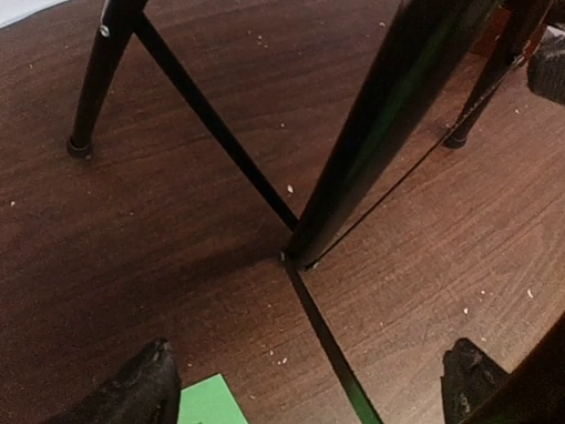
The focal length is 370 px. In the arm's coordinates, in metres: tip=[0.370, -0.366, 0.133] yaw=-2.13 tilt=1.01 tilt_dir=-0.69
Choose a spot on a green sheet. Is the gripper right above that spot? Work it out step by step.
Green sheet: at (203, 406)
Going straight down, the gripper lands at: (267, 373)
Offset right in the picture ≈ -0.036 m
Offset up in the picture ≈ -0.022 m
Picture right, in the arm's axes = (cos(yaw), sin(yaw)) = (cos(-2.13), sin(-2.13)) = (-0.531, -0.848)
Picture up, in the arm's axes = (-sin(yaw), cos(yaw)) = (0.848, -0.531)
Move = offset right * picture right + offset up * picture up = -0.036 * (-0.531, -0.848) + (-0.022) * (0.848, -0.531) = (0.000, 0.042) m
Target = tip + move = (0.370, -0.366) + (0.000, 0.042) = (0.370, -0.324) m
Distance to move = sqrt(0.000^2 + 0.042^2) = 0.042 m
Lined up (within 0.02 m)? 0.042 >= 0.02, so no
